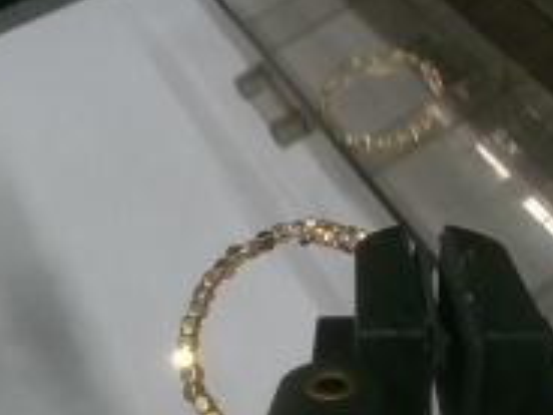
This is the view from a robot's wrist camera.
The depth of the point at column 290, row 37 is 0.31 m.
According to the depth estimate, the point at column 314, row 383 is 0.07 m from the camera.
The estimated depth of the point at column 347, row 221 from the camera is 0.25 m.
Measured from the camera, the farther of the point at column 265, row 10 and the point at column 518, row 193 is the point at column 265, row 10.
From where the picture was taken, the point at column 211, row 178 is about 0.27 m away.
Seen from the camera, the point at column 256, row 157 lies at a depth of 0.27 m.
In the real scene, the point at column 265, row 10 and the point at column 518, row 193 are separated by 0.15 m, point to point.
